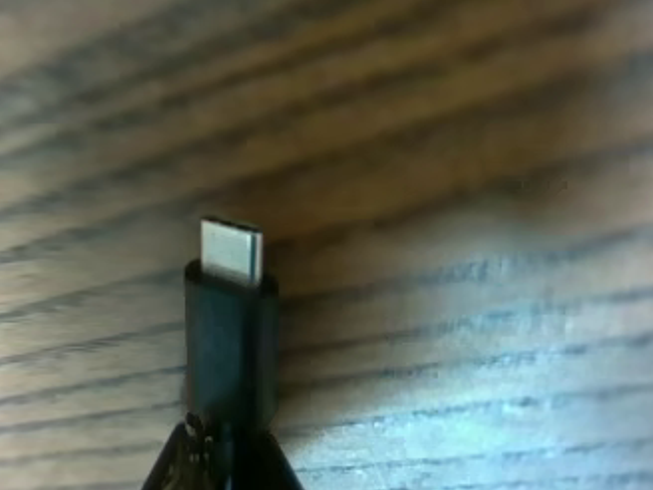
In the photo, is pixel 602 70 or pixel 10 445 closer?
pixel 602 70

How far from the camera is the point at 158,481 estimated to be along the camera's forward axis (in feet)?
0.248

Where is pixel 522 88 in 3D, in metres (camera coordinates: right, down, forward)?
(0.020, -0.016, 0.070)

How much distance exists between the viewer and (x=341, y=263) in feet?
0.270

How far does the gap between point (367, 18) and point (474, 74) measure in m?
0.013

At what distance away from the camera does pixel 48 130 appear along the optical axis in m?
0.077

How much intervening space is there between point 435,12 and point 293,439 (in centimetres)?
6.4

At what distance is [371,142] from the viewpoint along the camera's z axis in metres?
0.074

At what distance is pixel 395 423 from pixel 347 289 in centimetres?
2.3

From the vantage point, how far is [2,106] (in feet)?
0.249

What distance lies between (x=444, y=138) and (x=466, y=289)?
20 mm

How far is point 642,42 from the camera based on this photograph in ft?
0.219

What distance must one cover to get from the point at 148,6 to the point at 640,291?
6.5 centimetres

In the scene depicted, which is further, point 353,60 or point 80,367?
point 80,367

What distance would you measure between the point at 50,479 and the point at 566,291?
0.295 ft

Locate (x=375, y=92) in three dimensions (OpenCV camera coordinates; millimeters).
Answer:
(5, -17, 71)

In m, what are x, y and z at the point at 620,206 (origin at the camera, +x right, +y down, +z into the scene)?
(0.032, -0.004, 0.075)

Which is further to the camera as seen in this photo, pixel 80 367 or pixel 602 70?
pixel 80 367

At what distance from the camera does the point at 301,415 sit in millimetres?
96

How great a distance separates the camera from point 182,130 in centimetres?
7.5

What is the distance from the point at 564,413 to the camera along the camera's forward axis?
3.56 inches
